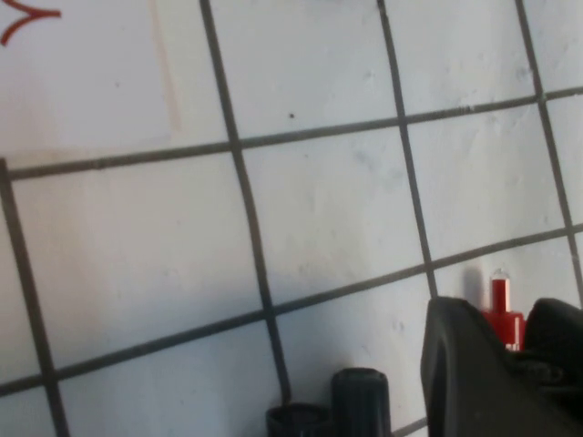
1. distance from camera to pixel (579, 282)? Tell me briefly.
In camera coordinates, pixel (579, 282) has a depth of 0.170 meters.
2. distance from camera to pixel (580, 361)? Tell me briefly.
In camera coordinates, pixel (580, 361) has a depth of 0.094 meters.
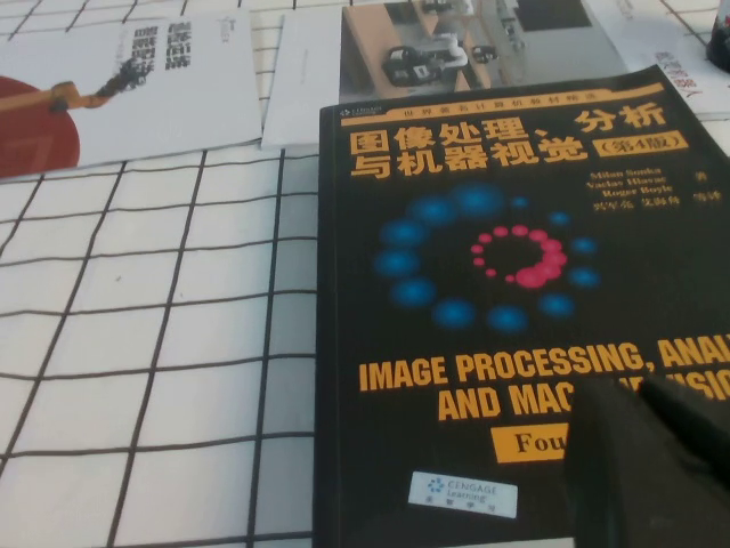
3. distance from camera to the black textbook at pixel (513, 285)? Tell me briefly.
In camera coordinates, the black textbook at pixel (513, 285) has a depth of 0.257 meters.
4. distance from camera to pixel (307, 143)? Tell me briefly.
In camera coordinates, pixel (307, 143) has a depth of 0.397 meters.
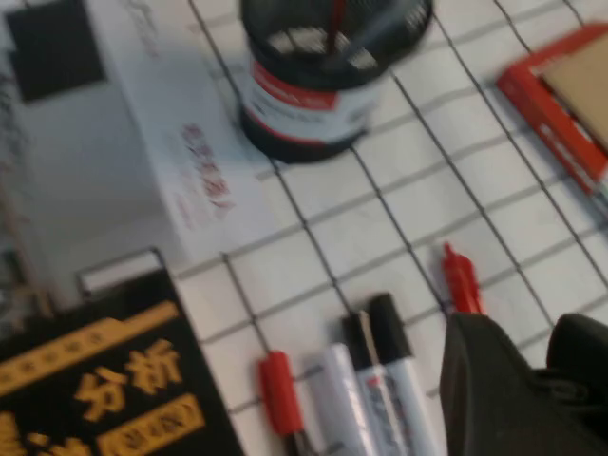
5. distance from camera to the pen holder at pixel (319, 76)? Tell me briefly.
In camera coordinates, the pen holder at pixel (319, 76) has a depth of 0.246 meters.
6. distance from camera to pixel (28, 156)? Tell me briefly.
In camera coordinates, pixel (28, 156) has a depth of 0.305 meters.
